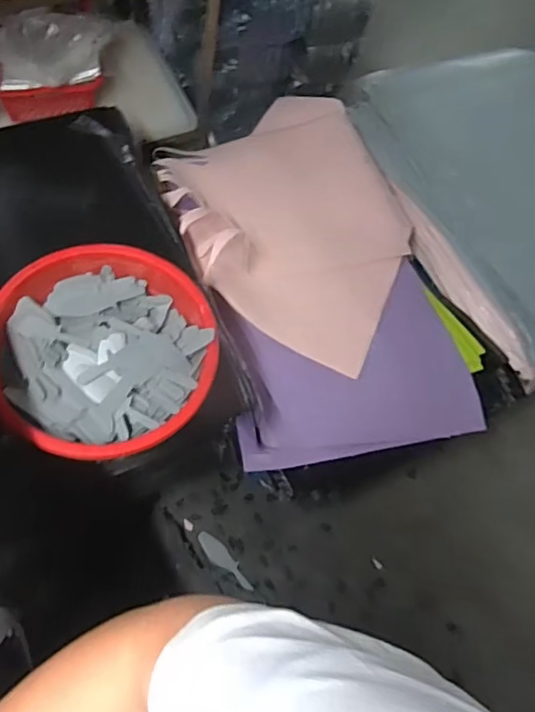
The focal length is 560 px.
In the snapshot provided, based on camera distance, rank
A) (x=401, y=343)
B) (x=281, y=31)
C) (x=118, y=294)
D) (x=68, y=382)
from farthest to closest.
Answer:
(x=281, y=31), (x=401, y=343), (x=118, y=294), (x=68, y=382)

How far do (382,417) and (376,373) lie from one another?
0.311 feet

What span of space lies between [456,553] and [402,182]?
927mm

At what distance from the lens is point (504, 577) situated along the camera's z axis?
147.9 centimetres

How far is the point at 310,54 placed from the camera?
165.0cm

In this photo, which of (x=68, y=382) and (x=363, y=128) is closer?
(x=68, y=382)

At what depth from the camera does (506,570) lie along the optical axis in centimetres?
148.6

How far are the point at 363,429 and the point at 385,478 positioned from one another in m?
0.256

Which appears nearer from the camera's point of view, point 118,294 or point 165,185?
point 118,294

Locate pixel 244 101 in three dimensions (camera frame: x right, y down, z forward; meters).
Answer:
(-0.081, -0.820, 1.712)

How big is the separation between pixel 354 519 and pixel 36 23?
5.304ft

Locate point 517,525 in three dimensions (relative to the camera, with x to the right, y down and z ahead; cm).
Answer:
(55.8, 38.0, 152.3)

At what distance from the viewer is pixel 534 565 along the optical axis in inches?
59.10

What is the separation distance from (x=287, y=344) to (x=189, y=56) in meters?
1.105

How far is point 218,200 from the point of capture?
1.465 metres

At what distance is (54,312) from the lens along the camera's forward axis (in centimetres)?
95.5

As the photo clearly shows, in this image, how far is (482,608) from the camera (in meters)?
1.443

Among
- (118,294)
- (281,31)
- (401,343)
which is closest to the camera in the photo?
(118,294)

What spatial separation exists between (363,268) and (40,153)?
0.818m

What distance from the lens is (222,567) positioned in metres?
1.347

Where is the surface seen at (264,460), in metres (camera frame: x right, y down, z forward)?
(-0.021, 0.206, 1.217)

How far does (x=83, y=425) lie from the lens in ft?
2.912

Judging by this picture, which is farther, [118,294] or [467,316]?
[467,316]
